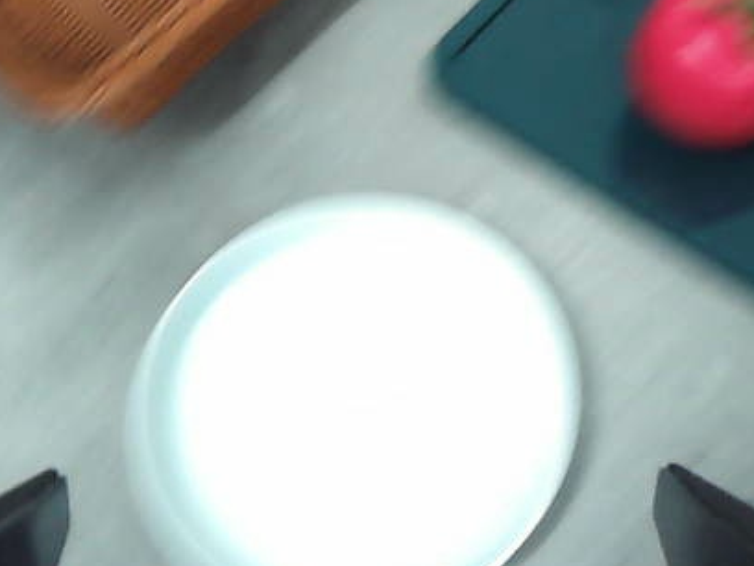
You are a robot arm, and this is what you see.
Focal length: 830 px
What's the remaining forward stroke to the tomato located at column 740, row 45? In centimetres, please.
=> 24.3 centimetres.
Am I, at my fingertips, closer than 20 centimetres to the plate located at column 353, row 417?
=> Nope.
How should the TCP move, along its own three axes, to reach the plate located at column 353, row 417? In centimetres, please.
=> 0.4 centimetres left; 10.9 centimetres down; 21.4 centimetres forward.
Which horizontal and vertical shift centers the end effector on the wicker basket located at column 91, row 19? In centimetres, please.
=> 15.4 centimetres left; 4.5 centimetres up.
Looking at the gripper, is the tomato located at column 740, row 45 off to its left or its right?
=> Right.
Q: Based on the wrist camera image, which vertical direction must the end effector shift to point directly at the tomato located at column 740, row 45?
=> Up.
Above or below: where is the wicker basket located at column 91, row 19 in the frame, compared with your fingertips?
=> Above.
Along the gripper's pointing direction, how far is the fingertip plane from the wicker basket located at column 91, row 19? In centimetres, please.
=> 39.6 centimetres.
